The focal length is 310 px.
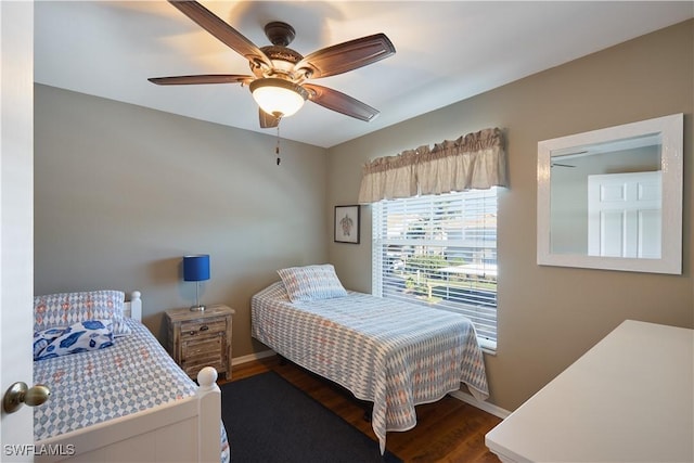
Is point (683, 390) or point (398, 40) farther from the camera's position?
point (398, 40)

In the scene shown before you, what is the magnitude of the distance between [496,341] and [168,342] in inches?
110

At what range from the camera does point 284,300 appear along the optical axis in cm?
304

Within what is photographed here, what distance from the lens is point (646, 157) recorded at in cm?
173

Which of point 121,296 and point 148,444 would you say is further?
point 121,296

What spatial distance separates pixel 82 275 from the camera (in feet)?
8.21

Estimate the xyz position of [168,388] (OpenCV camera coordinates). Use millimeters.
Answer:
(-819, 722, 1421)

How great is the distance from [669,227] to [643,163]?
0.38m

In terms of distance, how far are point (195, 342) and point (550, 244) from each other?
9.49 ft

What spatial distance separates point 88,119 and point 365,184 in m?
2.51

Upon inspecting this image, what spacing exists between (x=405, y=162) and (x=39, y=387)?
281 centimetres

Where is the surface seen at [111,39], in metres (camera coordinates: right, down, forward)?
(-1.34, -1.09, 1.76)

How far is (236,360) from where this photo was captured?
3238mm

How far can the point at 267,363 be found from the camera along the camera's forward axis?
325 centimetres

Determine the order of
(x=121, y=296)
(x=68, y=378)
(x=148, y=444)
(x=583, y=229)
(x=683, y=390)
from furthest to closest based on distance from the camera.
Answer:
(x=121, y=296), (x=583, y=229), (x=68, y=378), (x=148, y=444), (x=683, y=390)

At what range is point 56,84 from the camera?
7.64ft

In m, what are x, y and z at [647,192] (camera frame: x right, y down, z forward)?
(1.65, -0.21, 1.70)

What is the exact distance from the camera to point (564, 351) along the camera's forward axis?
2.00 metres

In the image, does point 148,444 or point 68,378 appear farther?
point 68,378

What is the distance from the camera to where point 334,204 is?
13.0 ft

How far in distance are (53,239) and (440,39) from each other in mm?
3087

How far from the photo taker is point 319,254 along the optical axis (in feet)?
13.1

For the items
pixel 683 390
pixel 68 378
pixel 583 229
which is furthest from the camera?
pixel 583 229
